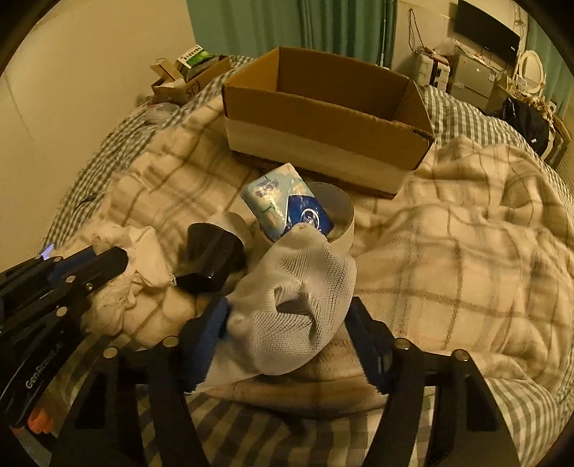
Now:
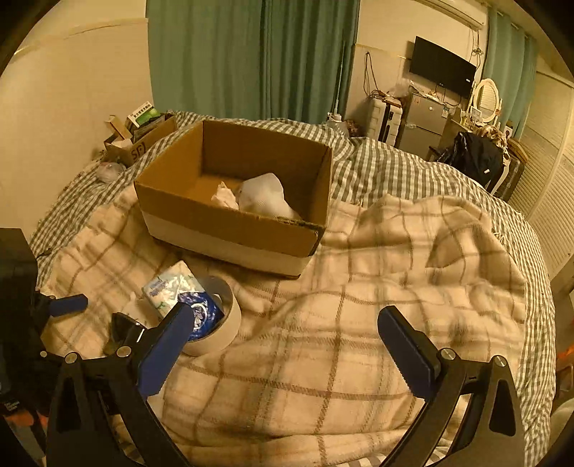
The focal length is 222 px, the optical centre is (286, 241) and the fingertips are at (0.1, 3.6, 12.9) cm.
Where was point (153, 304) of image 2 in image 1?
[258, 206]
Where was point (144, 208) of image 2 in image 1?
[231, 116]
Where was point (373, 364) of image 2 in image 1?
[487, 276]
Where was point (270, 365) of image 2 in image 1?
[398, 274]
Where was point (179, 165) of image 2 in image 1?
[260, 83]
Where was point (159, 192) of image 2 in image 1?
[258, 92]
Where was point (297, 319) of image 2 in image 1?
[421, 226]
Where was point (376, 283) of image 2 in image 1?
[468, 209]
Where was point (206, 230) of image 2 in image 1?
[311, 134]
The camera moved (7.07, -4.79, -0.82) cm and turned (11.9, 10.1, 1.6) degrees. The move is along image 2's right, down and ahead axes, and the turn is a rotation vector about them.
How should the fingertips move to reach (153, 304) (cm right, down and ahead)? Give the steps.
In image 1: (258, 206)
Lens distortion: too large to triangulate
Estimated depth ≈ 17.0 cm
Right of the camera ≈ -12.2 cm
Down from the camera ≈ 5.7 cm
Offset = (right, down, depth) − fingertips = (-12.2, 5.7, 17.0) − (0.1, 3.6, 12.9) = (-12.3, 2.1, 4.1) cm
If I closed now, would that point be between the fingertips? no
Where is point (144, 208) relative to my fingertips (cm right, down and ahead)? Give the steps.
In image 1: (231, 116)
Lens distortion: too large to triangulate
Estimated depth ≈ 21.9 cm
Right of the camera ≈ -16.7 cm
Down from the camera ≈ -3.8 cm
Offset = (right, down, depth) − fingertips = (-16.7, -3.8, 21.9) − (0.1, 3.6, 12.9) = (-16.8, -7.4, 9.0) cm
If I closed now, would that point be between the fingertips? no
